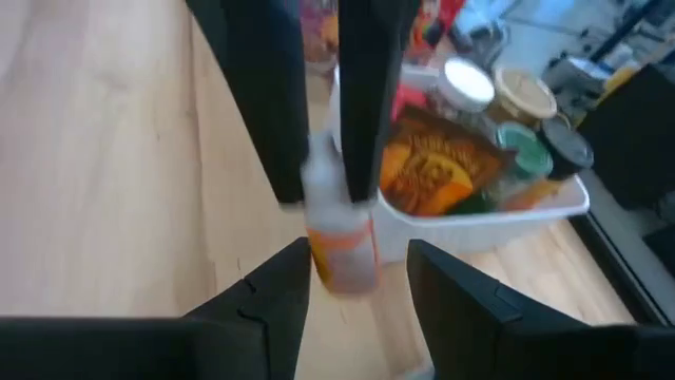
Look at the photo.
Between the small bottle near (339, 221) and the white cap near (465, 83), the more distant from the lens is the white cap.
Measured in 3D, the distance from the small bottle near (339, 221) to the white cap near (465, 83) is 219 mm.
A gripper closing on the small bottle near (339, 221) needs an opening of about 17 mm.
